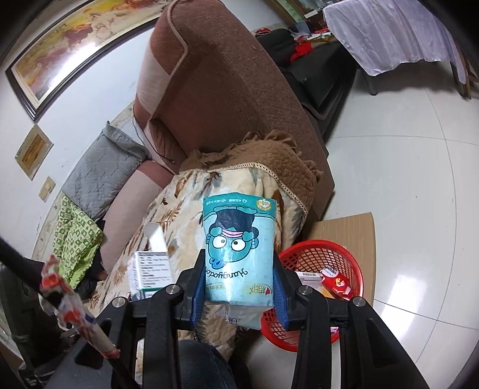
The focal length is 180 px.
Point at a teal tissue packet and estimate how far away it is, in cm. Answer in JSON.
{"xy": [238, 222], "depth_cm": 11.2}
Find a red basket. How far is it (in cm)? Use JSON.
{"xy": [310, 255], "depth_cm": 35.7}
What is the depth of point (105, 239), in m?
0.85
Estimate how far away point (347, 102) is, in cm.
109.8
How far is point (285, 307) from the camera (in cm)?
7.3
